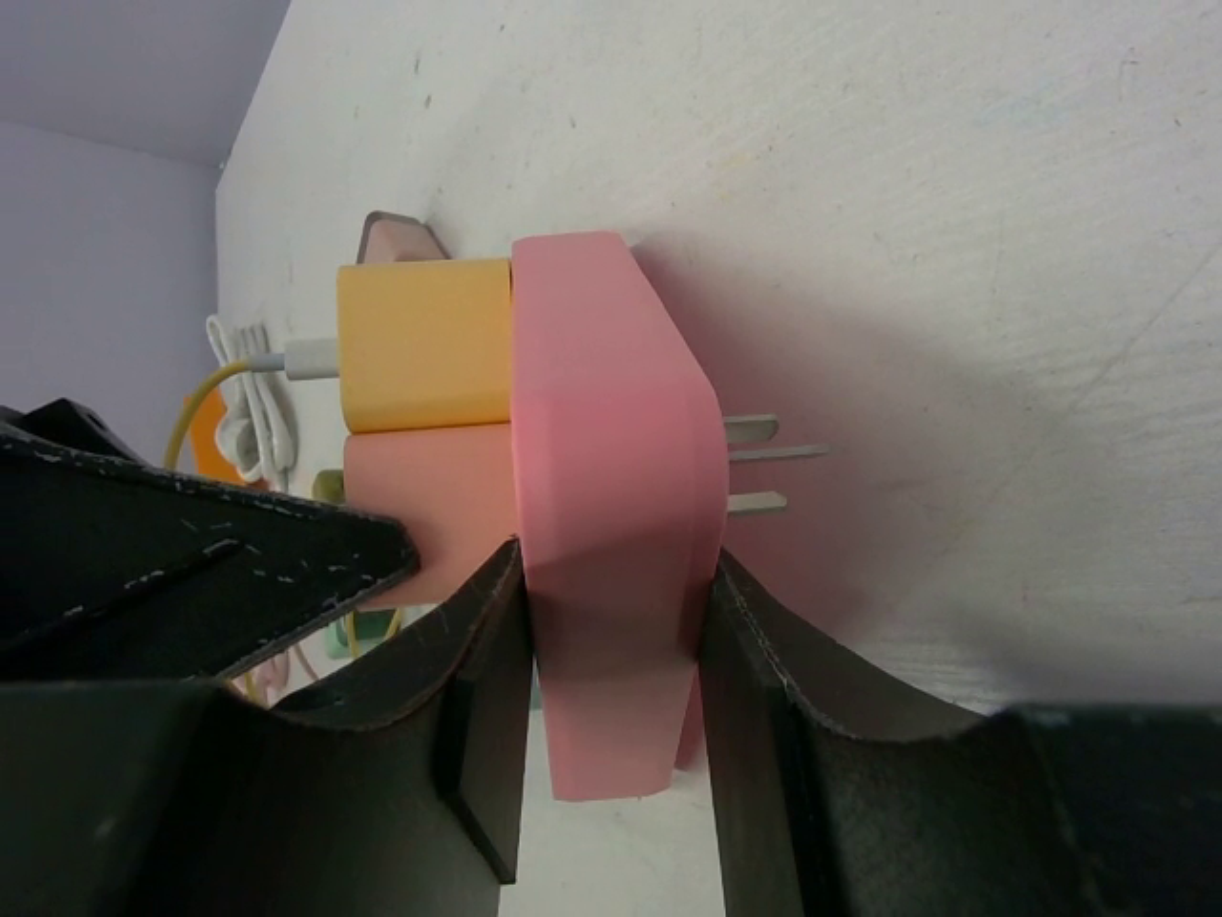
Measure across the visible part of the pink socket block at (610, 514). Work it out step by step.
Real span ≈ 3.1 cm
Opposite edges: (517, 521), (725, 506)
Span in the image = √((725 − 517)² + (521 − 506)²) = 209 px
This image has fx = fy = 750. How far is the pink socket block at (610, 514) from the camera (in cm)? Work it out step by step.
Distance from the camera = focal length × real span ÷ span in the image = 750 × 3.1 ÷ 209 = 11.1 cm
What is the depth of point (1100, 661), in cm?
12.1
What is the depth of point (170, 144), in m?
0.787
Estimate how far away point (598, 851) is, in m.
0.234
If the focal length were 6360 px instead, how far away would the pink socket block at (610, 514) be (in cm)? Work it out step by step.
Distance from the camera = focal length × real span ÷ span in the image = 6360 × 3.1 ÷ 209 = 94.3 cm
